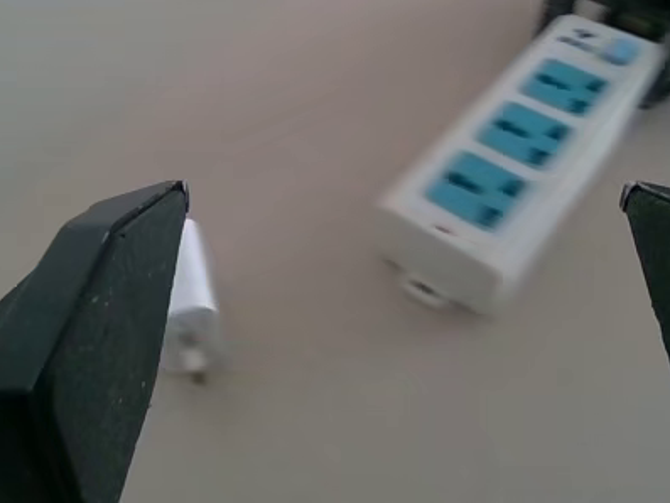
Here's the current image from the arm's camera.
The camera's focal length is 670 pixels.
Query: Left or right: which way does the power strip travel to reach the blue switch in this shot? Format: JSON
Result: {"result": "right"}
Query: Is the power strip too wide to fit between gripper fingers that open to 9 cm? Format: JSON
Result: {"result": false}
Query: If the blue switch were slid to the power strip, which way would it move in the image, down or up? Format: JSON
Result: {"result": "down"}
